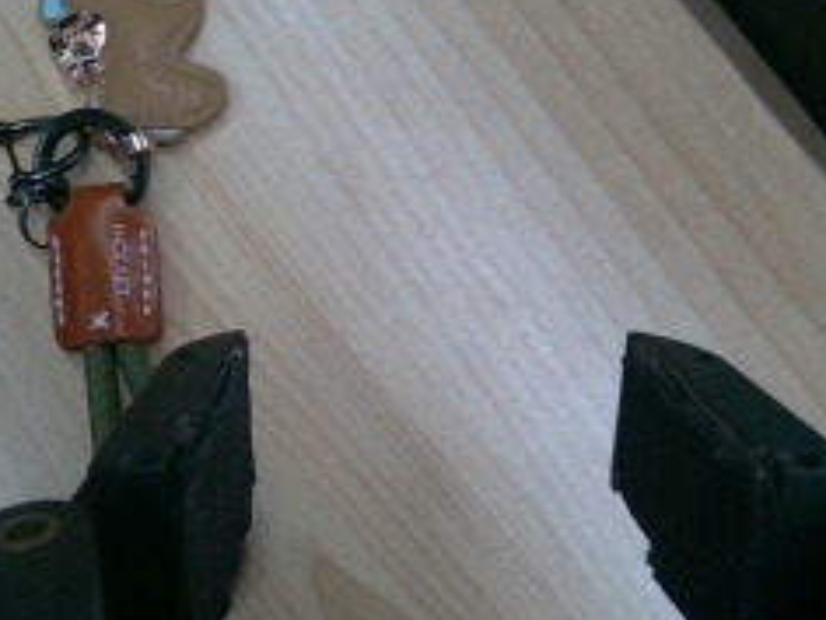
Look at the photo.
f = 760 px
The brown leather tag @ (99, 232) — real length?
The longest measurement of the brown leather tag @ (99, 232) is around 3.7 cm.

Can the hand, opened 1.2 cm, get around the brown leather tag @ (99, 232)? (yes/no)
No.

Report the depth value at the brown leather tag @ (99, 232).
The estimated depth of the brown leather tag @ (99, 232) from the camera is 17.7 cm.

